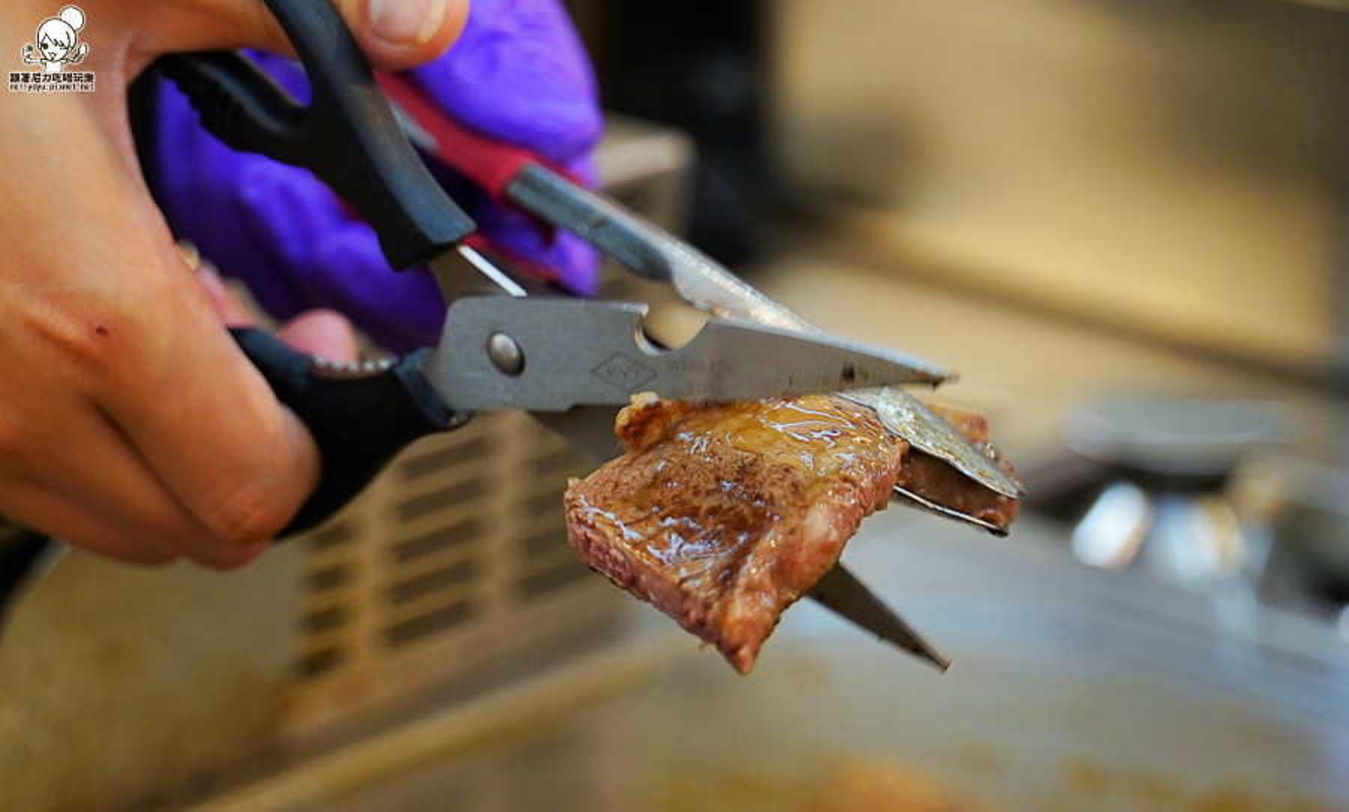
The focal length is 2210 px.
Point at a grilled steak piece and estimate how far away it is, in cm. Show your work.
Position in the image: (741, 504)
Endpoints: (574, 544), (984, 441)
Size in pixels = √((984 - 574)² + (544 - 441)²) = 423 px
True size ≈ 7.2 cm
Distance = focal length × true size / size in pixels = 2210 × 7.2 / 423 = 37.6 cm
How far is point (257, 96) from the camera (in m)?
0.41
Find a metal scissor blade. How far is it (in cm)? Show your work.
Position in the image: (631, 364)
Endpoints: (438, 351), (942, 369)
Size in pixels = √((942 - 438)² + (369 - 351)²) = 504 px
True size ≈ 8.9 cm
Distance = focal length × true size / size in pixels = 2210 × 8.9 / 504 = 39.0 cm
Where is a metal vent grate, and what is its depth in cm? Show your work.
Position in the image: (442, 570)
Endpoints: (290, 719), (583, 459)
Size in pixels = √((583 - 290)² + (719 - 459)²) = 392 px
True size ≈ 10.8 cm
Distance = focal length × true size / size in pixels = 2210 × 10.8 / 392 = 60.9 cm
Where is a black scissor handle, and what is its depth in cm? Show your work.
Position in the image: (348, 415)
Endpoints: (231, 331), (411, 442)
Size in pixels = √((411 - 231)² + (442 - 331)²) = 211 px
True size ≈ 4.1 cm
Distance = focal length × true size / size in pixels = 2210 × 4.1 / 211 = 42.9 cm
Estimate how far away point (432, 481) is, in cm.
59.3
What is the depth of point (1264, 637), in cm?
60.0
